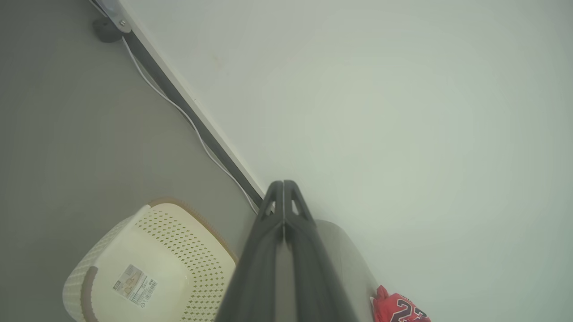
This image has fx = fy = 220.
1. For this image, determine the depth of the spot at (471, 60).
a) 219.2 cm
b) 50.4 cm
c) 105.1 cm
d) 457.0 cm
b
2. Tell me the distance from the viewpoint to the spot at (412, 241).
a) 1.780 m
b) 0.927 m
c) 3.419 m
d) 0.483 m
b
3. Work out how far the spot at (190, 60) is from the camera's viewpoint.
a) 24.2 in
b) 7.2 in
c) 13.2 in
a
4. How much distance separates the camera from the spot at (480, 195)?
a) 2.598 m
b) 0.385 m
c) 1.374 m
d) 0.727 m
d
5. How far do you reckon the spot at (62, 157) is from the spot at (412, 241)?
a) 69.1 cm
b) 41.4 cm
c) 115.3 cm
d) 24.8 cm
c
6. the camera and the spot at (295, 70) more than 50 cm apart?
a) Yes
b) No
a
